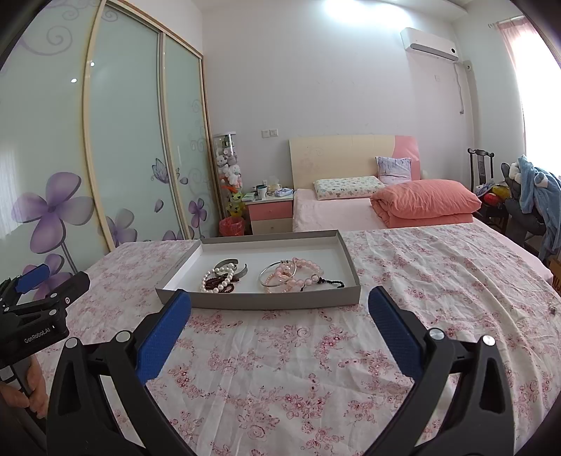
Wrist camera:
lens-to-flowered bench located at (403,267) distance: 34.9 cm
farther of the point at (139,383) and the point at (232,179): the point at (232,179)
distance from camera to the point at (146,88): 111.4 cm
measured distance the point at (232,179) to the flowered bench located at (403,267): 206.0 cm
